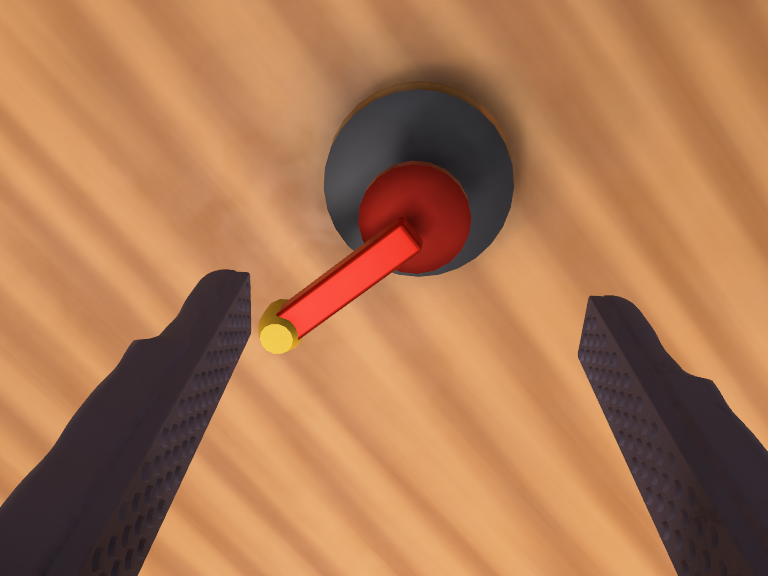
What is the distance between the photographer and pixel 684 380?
0.415 feet

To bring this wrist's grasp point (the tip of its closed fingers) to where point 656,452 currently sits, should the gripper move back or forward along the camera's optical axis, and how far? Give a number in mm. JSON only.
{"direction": "back", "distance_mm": 52}

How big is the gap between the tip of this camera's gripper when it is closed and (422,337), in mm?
242

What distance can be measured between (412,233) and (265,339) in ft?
0.250

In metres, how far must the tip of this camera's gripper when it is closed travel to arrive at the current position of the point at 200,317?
0.053

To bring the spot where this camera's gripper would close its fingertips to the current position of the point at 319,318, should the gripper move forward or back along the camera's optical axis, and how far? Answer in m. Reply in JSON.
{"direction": "forward", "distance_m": 0.119}

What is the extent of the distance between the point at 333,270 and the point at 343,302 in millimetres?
14

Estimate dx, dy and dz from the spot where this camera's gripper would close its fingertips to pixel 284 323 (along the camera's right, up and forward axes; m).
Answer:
(-0.049, -0.008, 0.119)

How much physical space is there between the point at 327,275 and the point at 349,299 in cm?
1.3

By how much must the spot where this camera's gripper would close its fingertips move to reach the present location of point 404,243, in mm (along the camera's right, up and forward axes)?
(0, 24, 105)

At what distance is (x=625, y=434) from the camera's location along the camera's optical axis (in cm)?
13.3

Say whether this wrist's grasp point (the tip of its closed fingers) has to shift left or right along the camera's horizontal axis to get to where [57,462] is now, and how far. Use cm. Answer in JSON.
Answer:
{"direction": "left", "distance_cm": 5.3}

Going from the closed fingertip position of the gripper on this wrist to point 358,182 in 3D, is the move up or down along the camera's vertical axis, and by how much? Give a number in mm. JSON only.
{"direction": "up", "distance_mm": 60}

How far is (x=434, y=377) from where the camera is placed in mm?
418

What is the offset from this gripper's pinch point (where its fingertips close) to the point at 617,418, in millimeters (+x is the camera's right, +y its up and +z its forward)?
(38, -19, -31)

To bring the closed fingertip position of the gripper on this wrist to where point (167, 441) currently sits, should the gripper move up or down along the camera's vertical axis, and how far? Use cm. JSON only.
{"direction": "down", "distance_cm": 1.8}

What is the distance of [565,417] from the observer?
0.422 m

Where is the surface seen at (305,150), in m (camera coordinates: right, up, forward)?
(-0.043, 0.074, 0.372)

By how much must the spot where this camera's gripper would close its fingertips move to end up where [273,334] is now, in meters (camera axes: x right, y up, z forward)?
(-0.054, -0.013, 0.119)

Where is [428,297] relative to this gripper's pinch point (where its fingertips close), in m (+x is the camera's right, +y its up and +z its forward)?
(0.018, 0.001, 0.231)
